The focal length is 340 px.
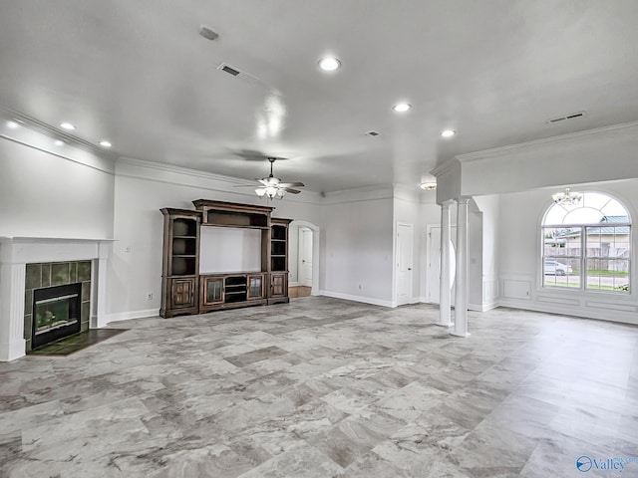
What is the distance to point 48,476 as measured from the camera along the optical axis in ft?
6.89

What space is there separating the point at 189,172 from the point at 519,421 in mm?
6795

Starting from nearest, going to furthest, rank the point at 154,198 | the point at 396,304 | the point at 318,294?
the point at 154,198, the point at 396,304, the point at 318,294

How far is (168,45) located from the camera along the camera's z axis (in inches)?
103

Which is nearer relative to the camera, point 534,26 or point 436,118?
point 534,26

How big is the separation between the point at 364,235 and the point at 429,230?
1.72m

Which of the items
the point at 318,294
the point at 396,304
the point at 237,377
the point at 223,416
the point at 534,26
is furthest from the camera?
the point at 318,294

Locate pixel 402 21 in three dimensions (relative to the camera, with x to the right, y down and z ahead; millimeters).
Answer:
(559, -1462, 2264)

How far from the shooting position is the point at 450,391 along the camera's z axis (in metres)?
3.42

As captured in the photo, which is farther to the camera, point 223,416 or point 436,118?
point 436,118

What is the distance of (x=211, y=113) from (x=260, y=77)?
1141 millimetres

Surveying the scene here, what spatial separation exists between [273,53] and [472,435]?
3392 millimetres

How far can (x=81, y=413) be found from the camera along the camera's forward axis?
113 inches

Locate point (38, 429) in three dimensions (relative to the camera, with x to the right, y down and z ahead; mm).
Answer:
(-2185, 1487, 2627)

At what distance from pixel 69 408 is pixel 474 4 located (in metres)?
4.40

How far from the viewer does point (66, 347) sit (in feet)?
15.4

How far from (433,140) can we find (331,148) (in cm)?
150

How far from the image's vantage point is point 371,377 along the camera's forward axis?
3.75m

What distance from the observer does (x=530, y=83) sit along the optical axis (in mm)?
3045

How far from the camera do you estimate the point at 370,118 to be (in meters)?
3.98

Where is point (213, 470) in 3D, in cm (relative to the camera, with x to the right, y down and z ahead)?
(-68, 150, 219)

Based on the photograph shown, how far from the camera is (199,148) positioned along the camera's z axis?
549cm

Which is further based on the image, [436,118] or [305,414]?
[436,118]
